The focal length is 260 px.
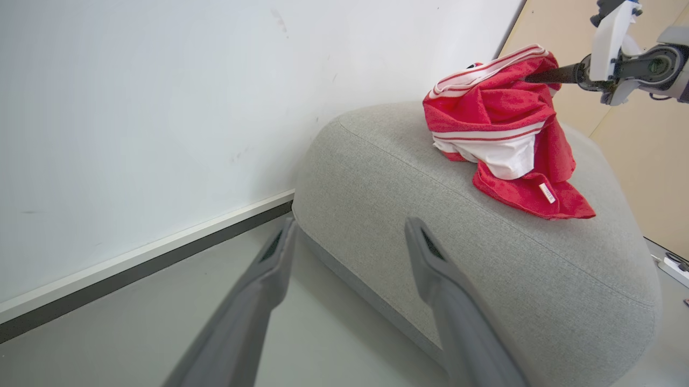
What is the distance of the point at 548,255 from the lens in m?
0.30

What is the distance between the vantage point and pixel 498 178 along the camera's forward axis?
0.35 meters

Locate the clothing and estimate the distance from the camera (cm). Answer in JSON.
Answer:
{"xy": [500, 124], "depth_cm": 34.9}

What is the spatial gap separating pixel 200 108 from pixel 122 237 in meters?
0.24

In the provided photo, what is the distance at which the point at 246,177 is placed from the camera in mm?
546

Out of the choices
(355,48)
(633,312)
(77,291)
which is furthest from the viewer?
(355,48)

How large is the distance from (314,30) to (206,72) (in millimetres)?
216

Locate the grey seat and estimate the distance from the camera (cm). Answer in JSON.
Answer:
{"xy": [484, 258], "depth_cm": 32.9}

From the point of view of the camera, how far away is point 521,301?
312 mm

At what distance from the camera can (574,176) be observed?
0.42 metres

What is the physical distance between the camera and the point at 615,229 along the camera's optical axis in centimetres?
34.0

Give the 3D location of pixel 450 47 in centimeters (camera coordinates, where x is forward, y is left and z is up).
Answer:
(92.7, -38.2, 56.2)

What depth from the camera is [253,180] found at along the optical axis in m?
0.57

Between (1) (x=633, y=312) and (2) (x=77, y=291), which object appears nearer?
(1) (x=633, y=312)

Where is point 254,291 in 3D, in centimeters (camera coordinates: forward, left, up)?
(7.3, 2.5, -2.4)

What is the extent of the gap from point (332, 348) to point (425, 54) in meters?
0.86

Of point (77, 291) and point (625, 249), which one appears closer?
point (625, 249)

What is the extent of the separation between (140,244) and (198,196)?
0.402ft

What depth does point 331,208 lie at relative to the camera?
0.46m
